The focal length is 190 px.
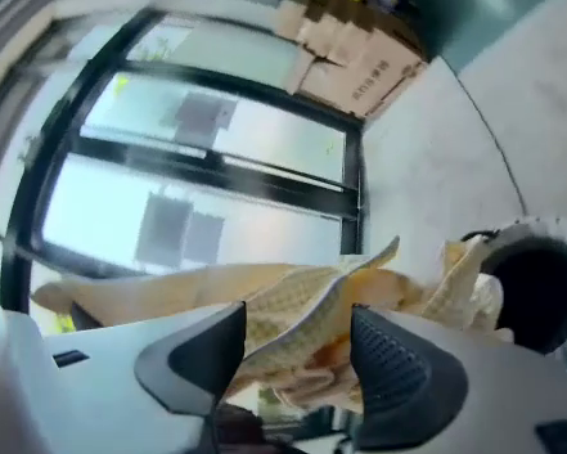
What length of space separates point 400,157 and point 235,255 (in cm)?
121.3

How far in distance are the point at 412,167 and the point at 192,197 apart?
4.470 ft

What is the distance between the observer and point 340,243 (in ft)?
4.601

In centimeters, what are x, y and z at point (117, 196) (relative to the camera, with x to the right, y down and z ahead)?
(-108.7, -18.0, 106.1)

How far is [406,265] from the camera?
90.1 cm

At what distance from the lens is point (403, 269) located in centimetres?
92.7

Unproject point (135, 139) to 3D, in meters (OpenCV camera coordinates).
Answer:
(-1.033, -0.579, 1.098)

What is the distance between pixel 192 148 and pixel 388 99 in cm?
148.8

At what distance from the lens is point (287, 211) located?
4.396 ft

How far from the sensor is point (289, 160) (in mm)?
1397

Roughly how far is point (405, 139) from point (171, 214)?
155.5 centimetres

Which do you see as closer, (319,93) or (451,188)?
(451,188)

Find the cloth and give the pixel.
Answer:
(305,324)

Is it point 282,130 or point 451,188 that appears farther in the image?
point 282,130

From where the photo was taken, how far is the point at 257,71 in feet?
4.690

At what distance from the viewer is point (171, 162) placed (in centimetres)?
114.8

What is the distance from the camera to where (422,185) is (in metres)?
0.872
